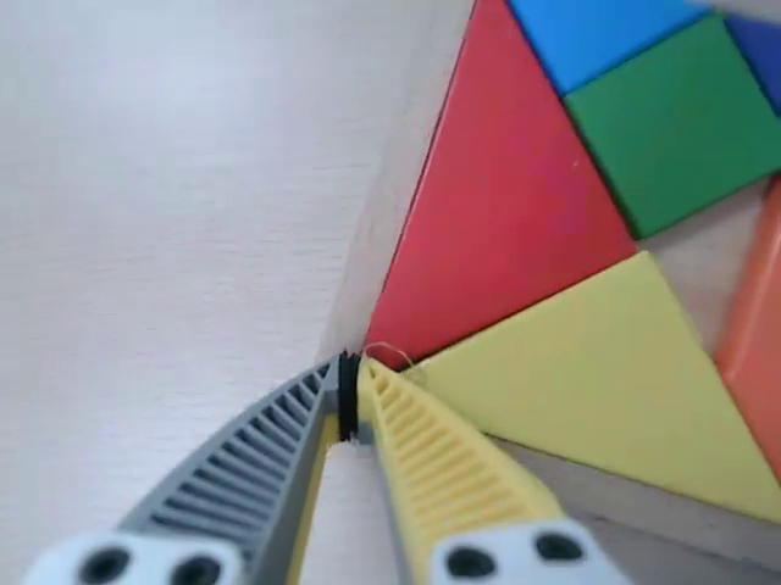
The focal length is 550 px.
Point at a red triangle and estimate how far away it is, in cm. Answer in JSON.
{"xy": [500, 219], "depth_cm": 13.9}
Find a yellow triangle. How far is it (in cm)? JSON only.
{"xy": [586, 390], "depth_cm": 13.1}
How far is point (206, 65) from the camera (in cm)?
15.7
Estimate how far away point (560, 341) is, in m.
0.13
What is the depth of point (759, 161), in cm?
13.3
